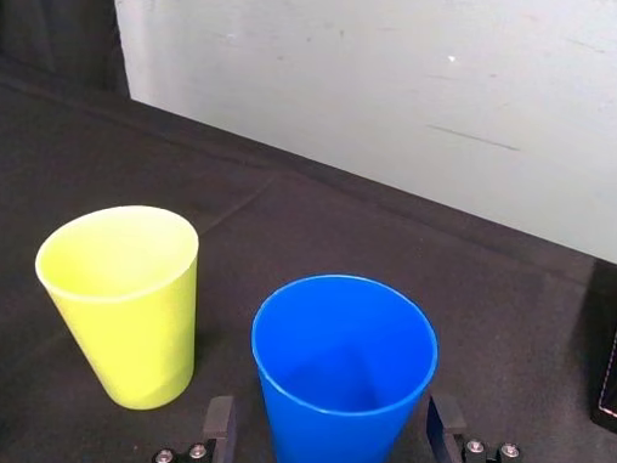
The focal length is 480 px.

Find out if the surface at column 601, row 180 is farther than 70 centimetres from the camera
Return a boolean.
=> false
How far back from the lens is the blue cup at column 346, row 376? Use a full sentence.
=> Relative to the camera, the blue cup at column 346, row 376 sits at a depth of 20.9 centimetres.
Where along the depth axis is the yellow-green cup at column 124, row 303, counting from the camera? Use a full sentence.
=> In this image, the depth of the yellow-green cup at column 124, row 303 is roughly 17.2 centimetres.
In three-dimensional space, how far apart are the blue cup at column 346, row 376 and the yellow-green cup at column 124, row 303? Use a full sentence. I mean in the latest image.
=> The blue cup at column 346, row 376 and the yellow-green cup at column 124, row 303 are 9.9 centimetres apart.
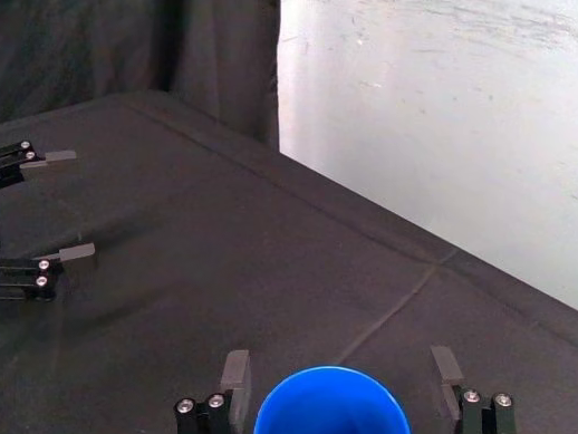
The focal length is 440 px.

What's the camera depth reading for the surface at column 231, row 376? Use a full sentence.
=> The range from the camera to the surface at column 231, row 376 is 16.1 centimetres.
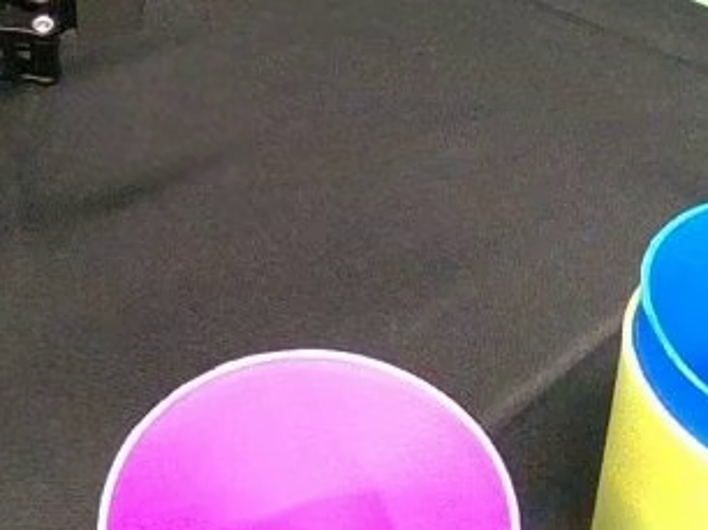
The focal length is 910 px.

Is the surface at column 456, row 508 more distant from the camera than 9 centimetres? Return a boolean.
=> true
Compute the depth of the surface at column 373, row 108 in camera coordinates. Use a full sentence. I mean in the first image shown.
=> The camera is separated from the surface at column 373, row 108 by 68.3 centimetres.
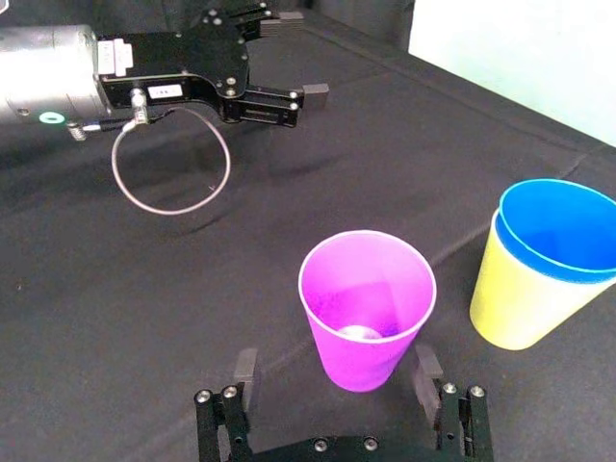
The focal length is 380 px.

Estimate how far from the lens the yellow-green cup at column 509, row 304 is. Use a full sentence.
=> The estimated depth of the yellow-green cup at column 509, row 304 from the camera is 20.4 centimetres.
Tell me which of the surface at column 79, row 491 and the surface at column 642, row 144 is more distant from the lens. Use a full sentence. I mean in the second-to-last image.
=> Of the surface at column 79, row 491 and the surface at column 642, row 144, the one farther from the camera is the surface at column 642, row 144.
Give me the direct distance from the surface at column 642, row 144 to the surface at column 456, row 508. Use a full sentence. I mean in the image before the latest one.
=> The vector from the surface at column 642, row 144 to the surface at column 456, row 508 has a length of 22.6 centimetres.
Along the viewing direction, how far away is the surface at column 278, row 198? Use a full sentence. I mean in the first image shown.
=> The scene depth at the surface at column 278, row 198 is 39.0 centimetres.
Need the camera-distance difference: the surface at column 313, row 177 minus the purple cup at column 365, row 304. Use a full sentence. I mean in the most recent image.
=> Subtracting the depth of the purple cup at column 365, row 304 from that of the surface at column 313, row 177 gives 12.7 centimetres.
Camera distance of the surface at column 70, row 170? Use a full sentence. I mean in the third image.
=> The surface at column 70, row 170 sits 33.4 centimetres from the camera.
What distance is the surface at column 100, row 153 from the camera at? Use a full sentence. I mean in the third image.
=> The z-distance from the camera to the surface at column 100, row 153 is 34.2 centimetres.
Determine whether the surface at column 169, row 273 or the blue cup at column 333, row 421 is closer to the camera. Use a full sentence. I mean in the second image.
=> In the comparison between the surface at column 169, row 273 and the blue cup at column 333, row 421, the closer to the camera is the blue cup at column 333, row 421.
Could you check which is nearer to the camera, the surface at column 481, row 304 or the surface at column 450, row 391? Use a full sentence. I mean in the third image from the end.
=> Of the surface at column 481, row 304 and the surface at column 450, row 391, nearest the camera position is the surface at column 450, row 391.
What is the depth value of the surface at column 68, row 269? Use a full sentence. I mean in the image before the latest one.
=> The estimated depth of the surface at column 68, row 269 from the camera is 29.4 centimetres.
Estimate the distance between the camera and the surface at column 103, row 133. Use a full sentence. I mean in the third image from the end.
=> Relative to the camera, the surface at column 103, row 133 sits at a depth of 61.7 centimetres.
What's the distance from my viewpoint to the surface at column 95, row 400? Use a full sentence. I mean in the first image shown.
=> Seen from the camera, the surface at column 95, row 400 lies at a depth of 22.8 centimetres.
